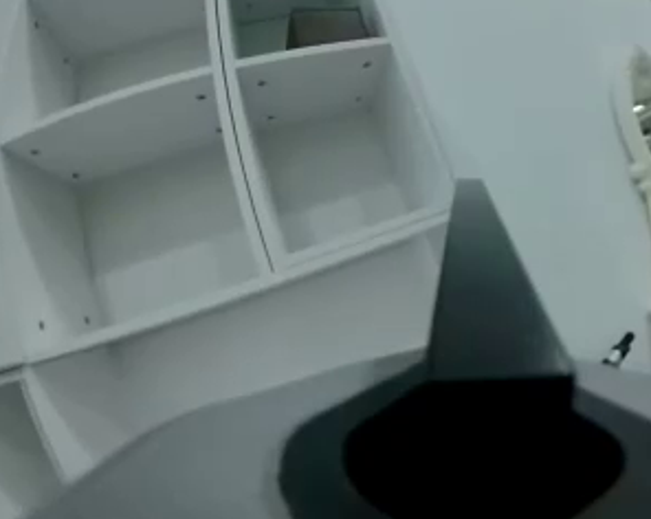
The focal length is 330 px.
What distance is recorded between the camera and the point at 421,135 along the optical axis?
0.49 metres

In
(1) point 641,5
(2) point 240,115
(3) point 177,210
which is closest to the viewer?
(2) point 240,115

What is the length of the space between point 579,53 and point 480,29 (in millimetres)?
421

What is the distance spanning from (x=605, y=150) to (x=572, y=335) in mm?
603

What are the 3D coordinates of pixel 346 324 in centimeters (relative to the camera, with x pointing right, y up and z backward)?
(3.9, -13.3, -70.3)

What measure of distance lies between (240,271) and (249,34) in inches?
21.61

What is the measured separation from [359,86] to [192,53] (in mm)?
415

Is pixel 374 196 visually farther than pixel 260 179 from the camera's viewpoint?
Yes

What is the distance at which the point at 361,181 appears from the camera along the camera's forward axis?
0.71 m

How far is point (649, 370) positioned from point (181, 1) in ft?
5.22

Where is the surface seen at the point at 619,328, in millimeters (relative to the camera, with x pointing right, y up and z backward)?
(794, -248, -708)

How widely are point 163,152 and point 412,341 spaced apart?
0.64 metres

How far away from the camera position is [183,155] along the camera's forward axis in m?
0.71

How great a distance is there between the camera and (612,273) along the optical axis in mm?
720

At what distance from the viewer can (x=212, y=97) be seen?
0.54 meters

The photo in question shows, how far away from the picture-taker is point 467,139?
731 millimetres

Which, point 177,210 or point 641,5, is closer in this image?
point 177,210

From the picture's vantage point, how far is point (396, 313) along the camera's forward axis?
0.70m

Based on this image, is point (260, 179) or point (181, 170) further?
point (181, 170)

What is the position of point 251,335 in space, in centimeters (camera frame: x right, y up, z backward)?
(-14.6, -14.9, -69.8)

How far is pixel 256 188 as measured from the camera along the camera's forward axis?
471mm

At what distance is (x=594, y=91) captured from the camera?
0.76 metres

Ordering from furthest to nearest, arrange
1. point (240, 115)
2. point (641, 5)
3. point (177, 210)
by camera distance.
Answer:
point (641, 5) → point (177, 210) → point (240, 115)
